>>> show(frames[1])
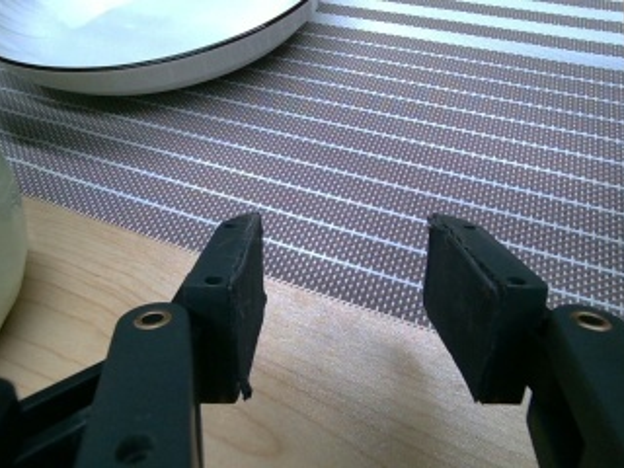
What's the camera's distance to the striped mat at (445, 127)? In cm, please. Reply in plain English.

17.4 centimeters or so.

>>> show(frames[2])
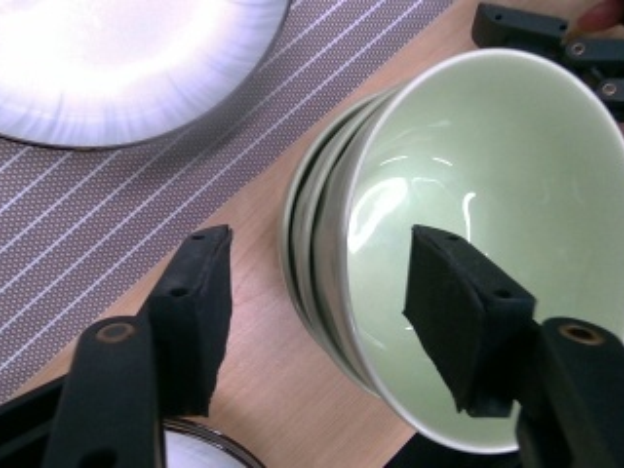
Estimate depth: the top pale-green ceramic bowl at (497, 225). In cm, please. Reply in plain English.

Depth: 20.4 centimeters.

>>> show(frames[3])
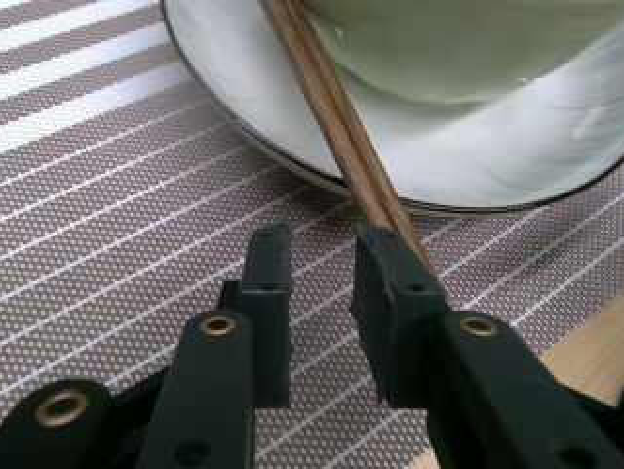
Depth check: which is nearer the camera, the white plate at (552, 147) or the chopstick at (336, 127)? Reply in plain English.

That's the chopstick.

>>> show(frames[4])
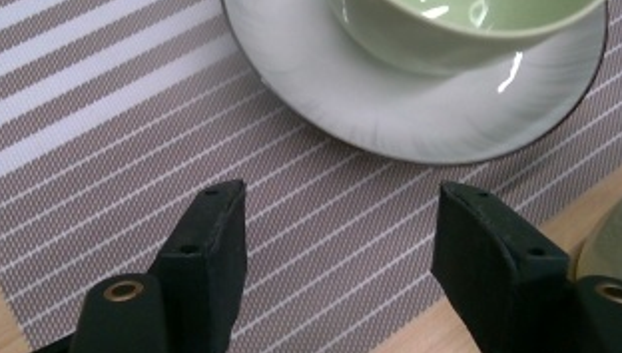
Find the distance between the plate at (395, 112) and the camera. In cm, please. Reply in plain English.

I'd estimate 20.7 centimeters.

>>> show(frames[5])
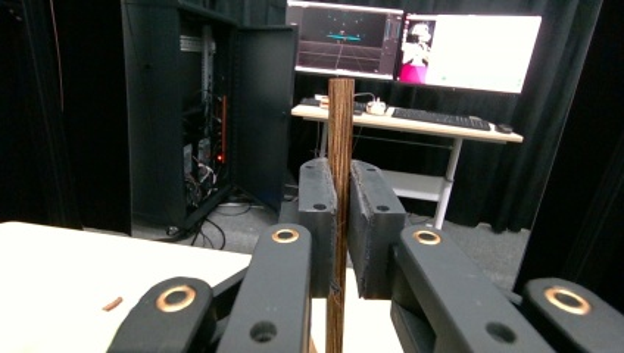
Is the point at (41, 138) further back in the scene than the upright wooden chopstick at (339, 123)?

yep

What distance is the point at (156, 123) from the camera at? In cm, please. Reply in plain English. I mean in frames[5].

The depth is 148.0 centimeters.

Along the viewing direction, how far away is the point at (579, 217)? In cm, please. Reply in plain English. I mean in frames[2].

Close to 17.7 centimeters.

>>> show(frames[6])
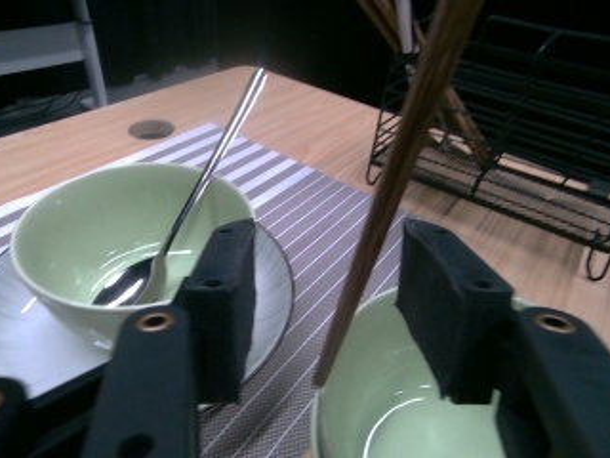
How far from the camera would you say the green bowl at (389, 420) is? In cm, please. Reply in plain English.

It's roughly 19.4 centimeters from the lens.

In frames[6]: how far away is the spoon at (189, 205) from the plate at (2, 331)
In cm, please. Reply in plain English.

approx 12.3 centimeters

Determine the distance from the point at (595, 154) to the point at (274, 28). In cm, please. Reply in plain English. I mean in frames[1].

Roughly 13.5 centimeters in a straight line.

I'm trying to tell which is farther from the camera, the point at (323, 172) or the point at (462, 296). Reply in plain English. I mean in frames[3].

The point at (462, 296), it's more distant.

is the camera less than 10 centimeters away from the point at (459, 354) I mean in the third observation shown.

yep

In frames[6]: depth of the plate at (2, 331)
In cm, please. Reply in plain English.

Somewhere near 21.9 centimeters.

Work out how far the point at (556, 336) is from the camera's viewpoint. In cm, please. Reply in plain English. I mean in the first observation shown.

That's 6.4 centimeters.

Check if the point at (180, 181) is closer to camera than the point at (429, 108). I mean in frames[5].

yep

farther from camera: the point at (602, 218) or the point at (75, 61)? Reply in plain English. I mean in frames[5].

It's the point at (75, 61).

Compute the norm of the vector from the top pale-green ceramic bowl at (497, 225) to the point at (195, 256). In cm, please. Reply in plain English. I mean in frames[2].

I get 16.1 centimeters.

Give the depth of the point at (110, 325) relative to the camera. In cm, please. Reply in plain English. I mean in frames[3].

Roughly 12.1 centimeters.

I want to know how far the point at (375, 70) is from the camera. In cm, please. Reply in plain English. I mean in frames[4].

It's about 21.4 centimeters away.

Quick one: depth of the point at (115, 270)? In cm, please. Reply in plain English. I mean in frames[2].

Around 19.5 centimeters.

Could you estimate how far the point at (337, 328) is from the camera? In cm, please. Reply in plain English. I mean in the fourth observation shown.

That's 18.5 centimeters.

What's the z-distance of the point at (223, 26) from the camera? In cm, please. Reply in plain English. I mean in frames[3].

The point at (223, 26) sits about 16.1 centimeters away.

